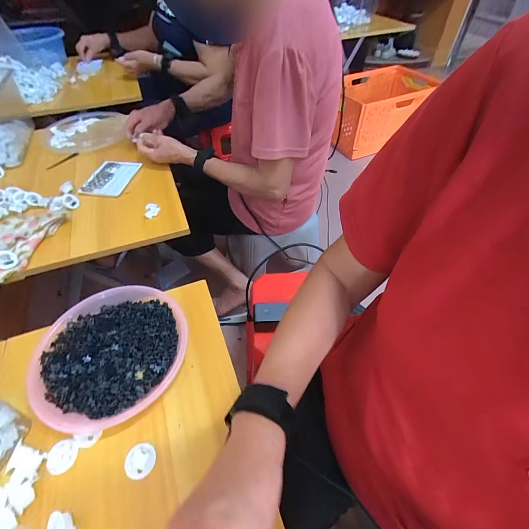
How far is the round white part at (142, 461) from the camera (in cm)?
32.8
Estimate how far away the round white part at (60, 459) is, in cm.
33.0
